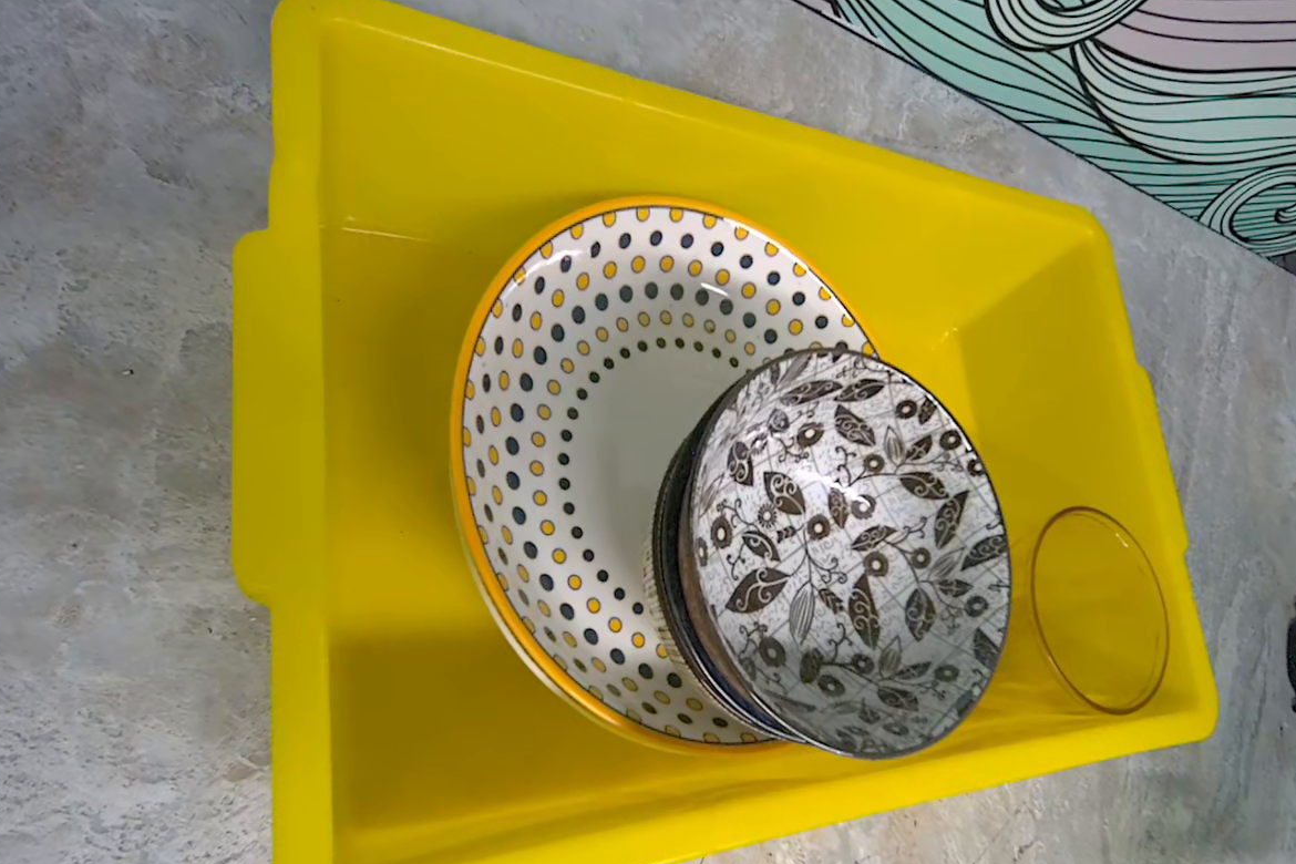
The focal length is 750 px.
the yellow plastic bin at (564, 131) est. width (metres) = 0.240
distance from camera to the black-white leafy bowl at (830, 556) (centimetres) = 27.5
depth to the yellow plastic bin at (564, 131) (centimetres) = 26.3
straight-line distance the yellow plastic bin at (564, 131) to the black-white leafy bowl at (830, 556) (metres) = 0.170
